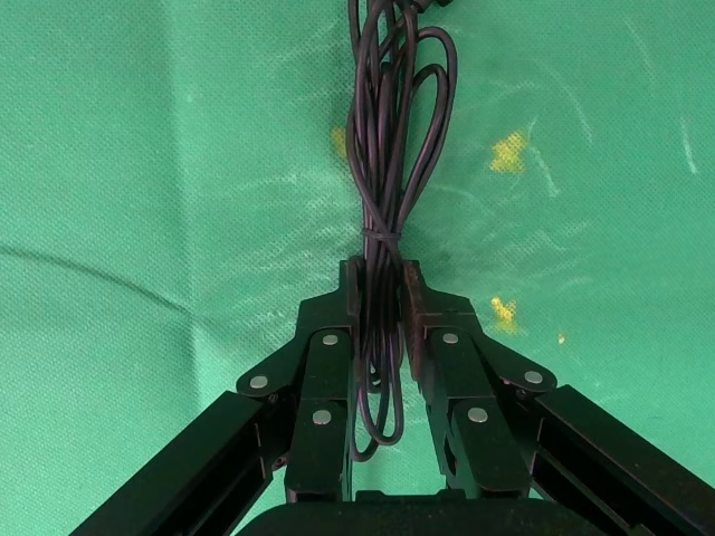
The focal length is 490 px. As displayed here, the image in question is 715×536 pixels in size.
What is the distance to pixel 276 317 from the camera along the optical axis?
0.560 feet

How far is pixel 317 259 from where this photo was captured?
169 mm

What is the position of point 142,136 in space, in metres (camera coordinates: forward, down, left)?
(0.153, -0.042, 0.068)

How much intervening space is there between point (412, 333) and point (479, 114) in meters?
0.086

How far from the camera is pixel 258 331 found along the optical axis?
0.561 ft

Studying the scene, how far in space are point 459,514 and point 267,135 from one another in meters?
0.129

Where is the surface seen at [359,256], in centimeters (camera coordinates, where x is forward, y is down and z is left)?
(16.1, -0.4, 0.0)

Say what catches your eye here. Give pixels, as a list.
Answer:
- bundled black cord (390,134)

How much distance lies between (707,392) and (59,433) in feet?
0.841

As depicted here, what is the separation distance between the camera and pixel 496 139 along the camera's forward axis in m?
0.171

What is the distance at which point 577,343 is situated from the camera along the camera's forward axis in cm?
19.2

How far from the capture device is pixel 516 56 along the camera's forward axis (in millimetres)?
167

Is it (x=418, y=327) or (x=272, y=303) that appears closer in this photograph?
(x=418, y=327)

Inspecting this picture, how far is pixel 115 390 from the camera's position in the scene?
0.167 m

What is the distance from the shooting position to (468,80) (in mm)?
166

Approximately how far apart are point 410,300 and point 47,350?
124mm

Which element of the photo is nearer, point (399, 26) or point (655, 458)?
point (655, 458)

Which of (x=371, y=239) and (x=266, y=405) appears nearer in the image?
(x=266, y=405)
